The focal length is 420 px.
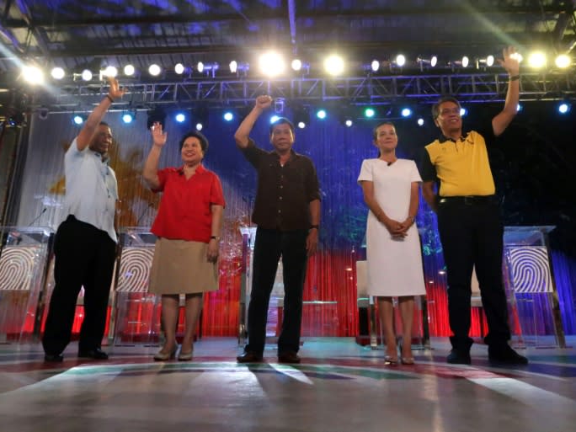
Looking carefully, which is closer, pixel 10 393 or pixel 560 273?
pixel 10 393

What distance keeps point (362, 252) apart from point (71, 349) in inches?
193

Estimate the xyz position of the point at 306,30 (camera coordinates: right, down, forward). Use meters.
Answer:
(0.29, -2.86, 6.49)

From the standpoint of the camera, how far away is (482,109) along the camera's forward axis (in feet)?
24.1

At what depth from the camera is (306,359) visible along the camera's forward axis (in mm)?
2425

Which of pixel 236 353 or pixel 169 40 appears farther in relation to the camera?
pixel 169 40

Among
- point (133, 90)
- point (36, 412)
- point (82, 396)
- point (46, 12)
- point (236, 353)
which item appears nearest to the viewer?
point (36, 412)

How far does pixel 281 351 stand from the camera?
87.4 inches

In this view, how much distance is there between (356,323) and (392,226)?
492 cm

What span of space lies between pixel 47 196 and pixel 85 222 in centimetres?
630

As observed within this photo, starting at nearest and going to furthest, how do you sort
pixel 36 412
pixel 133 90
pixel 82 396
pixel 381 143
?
pixel 36 412, pixel 82 396, pixel 381 143, pixel 133 90

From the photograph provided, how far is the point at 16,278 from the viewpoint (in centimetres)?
395

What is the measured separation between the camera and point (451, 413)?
0.96 m

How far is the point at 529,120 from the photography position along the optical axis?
295 inches

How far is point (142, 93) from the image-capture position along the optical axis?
7.62 meters

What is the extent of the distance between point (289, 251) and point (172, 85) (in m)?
5.87

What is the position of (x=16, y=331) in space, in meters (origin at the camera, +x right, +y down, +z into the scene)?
(-2.64, 1.12, 4.09)

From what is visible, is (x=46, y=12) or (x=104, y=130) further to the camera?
(x=46, y=12)

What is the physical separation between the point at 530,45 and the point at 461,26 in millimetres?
1099

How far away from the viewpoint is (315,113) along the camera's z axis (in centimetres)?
786

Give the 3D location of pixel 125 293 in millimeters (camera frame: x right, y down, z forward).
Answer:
(-1458, 694, 3770)

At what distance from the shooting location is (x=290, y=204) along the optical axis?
2379mm

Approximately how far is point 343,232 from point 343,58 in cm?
282
